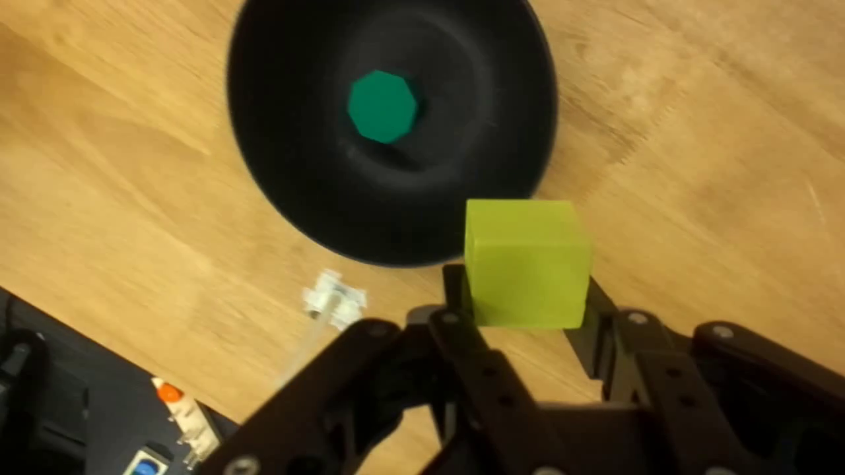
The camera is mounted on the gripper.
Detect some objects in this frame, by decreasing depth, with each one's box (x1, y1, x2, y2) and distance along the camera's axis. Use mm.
- black bowl: [228, 0, 557, 266], 291 mm
- green octagonal block: [348, 70, 418, 144], 270 mm

